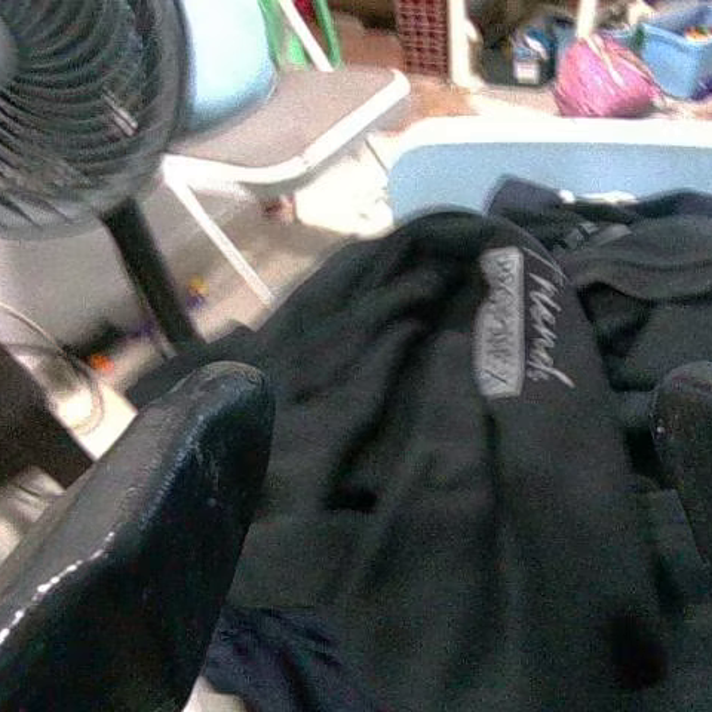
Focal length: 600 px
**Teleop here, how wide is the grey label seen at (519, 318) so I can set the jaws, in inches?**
About 0.7 in, judging by the image.

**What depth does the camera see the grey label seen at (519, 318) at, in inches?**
About 8.4 in.

